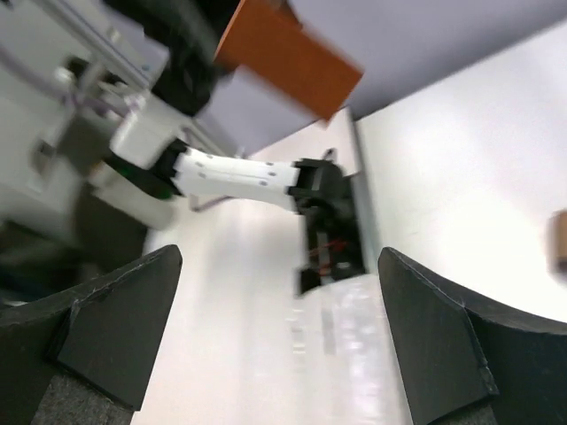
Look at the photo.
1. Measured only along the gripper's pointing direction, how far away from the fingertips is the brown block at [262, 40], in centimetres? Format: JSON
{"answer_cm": 6.1}
